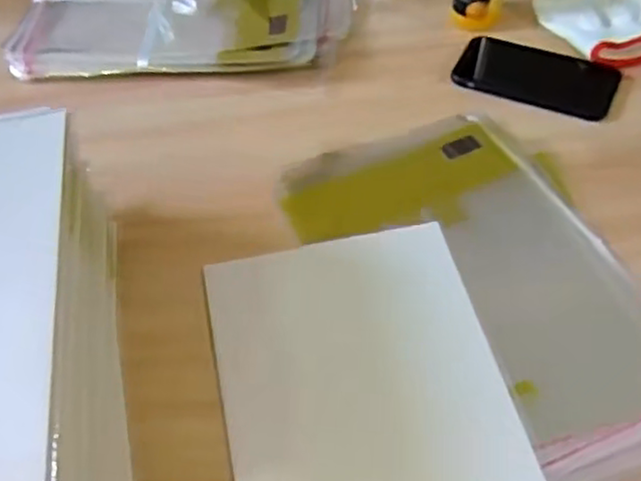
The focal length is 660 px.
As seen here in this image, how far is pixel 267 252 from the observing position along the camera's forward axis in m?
0.581

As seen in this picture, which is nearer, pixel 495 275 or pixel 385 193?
pixel 495 275

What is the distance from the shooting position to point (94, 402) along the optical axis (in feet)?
1.401

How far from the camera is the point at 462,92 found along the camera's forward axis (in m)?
0.683

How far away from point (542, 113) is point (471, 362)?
0.953ft

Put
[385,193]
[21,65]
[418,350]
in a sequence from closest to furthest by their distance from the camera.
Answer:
[418,350] < [385,193] < [21,65]

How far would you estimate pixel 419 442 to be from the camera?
1.576ft

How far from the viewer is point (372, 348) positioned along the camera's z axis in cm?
51.2

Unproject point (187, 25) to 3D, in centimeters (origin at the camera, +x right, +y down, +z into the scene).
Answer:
(-14.8, -23.6, 72.8)

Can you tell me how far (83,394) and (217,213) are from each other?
24.1 centimetres

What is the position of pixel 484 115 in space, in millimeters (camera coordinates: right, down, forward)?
(155, -119, 672)

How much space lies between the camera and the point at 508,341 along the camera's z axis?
52.3cm

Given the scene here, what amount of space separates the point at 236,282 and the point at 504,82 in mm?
416

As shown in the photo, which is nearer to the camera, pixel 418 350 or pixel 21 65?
pixel 418 350

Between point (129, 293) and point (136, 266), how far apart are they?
2.7cm

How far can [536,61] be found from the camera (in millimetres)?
744

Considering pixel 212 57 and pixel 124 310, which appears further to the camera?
pixel 212 57

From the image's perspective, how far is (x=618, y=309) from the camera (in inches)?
21.15

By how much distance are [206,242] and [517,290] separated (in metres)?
0.263

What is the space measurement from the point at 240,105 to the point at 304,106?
65 mm

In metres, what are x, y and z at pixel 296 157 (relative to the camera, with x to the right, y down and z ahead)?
(-0.025, -0.079, 0.646)

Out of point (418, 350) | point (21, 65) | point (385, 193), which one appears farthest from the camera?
point (21, 65)

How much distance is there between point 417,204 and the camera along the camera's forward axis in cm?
60.3
